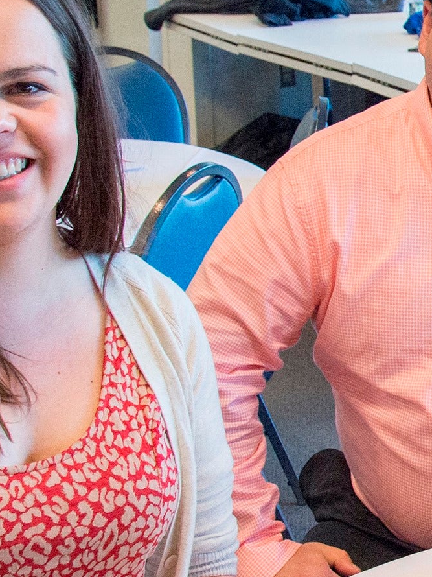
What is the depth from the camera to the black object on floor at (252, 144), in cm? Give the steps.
Opposite edges: (214, 148), (299, 121)
Physical size across the line of sight ≈ 42.5 cm
Size in pixels = sqrt((299 - 214)^2 + (148 - 121)^2) = 89 px
Focal length ≈ 1100 px
Depth = focal length * physical size / size in pixels = 1100 * 42.5 / 89 = 525.3 cm
